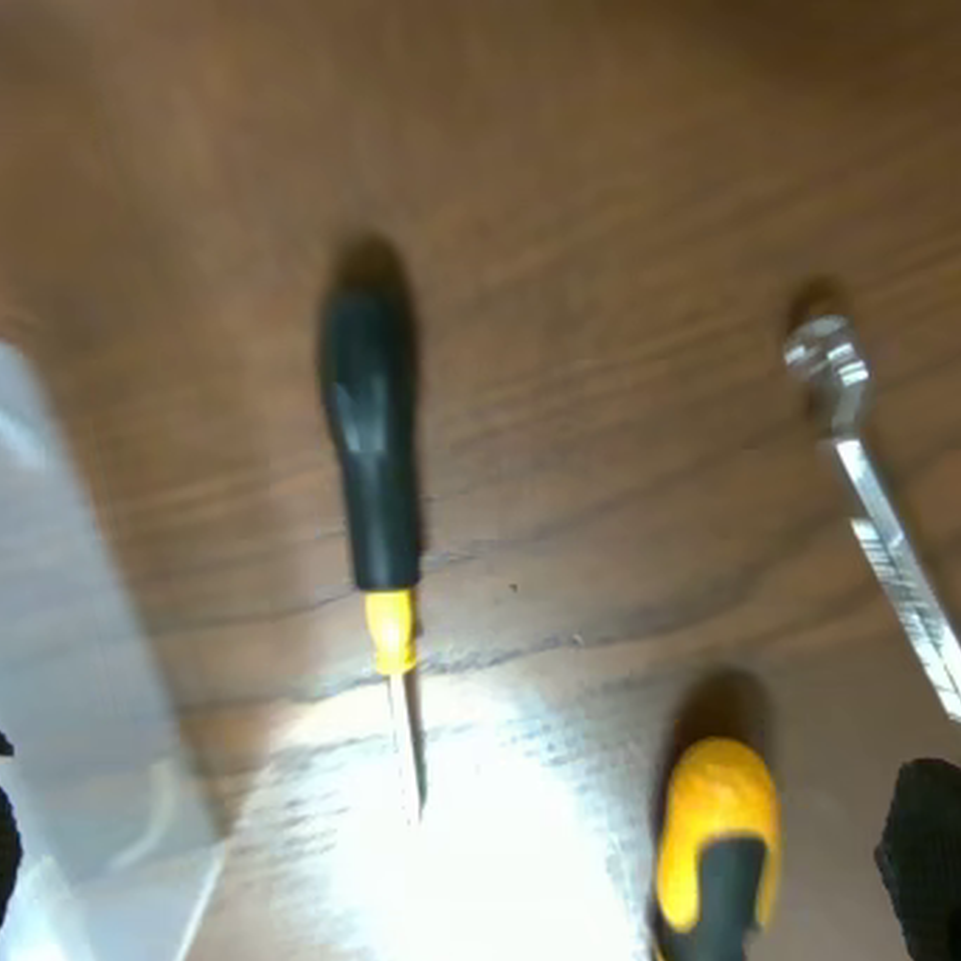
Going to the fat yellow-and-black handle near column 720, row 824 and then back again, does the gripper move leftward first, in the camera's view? no
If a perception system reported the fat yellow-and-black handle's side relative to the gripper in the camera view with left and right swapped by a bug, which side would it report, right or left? left
